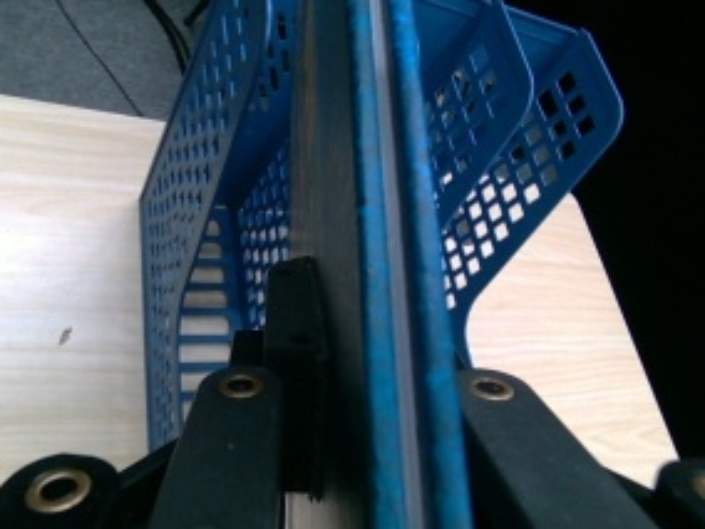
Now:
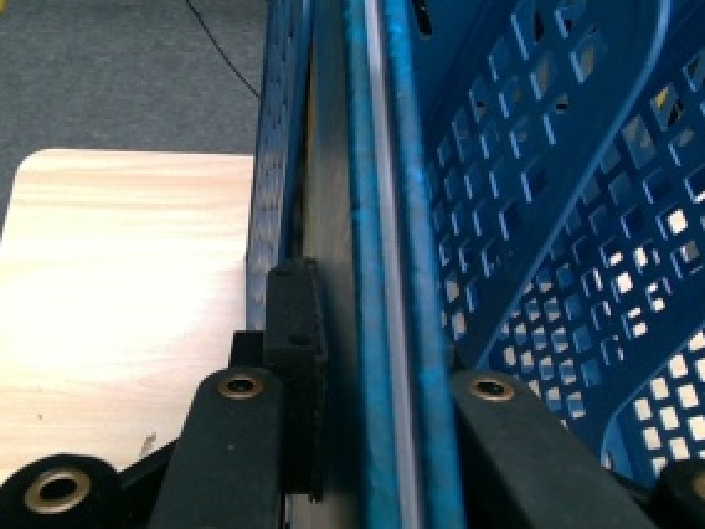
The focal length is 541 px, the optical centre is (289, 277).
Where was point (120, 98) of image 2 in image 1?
out of view
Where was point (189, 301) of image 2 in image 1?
[93, 228]
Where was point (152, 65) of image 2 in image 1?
out of view
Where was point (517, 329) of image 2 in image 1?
hidden
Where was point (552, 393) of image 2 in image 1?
hidden
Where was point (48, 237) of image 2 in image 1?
out of view
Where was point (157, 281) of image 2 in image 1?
[65, 211]
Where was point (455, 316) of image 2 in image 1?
hidden
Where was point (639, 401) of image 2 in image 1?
hidden
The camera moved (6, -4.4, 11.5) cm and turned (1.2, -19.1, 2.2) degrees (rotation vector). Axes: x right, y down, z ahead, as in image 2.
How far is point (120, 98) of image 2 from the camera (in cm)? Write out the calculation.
Match in image 1: out of view, so can't triangulate
Depth: about 117.1 cm
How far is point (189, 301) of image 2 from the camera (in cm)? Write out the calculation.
Match in image 1: (93, 228)
Lens distortion: small
With the camera's turn undone = (93, 228) rotated by (-1.2, 19.1, -2.2) degrees = (280, 246)
Shift in x = 280 - 189 = 91 px
Pixels from centre = 280 - 289 = -9 px
Depth = (focal length * move right - pixels from centre * move ahead) / shift = (541 * 6 - (-9) * 11.5) / 91 = (3246 - (-103.5)) / 91 = 3349.5 / 91 = 36.8 cm
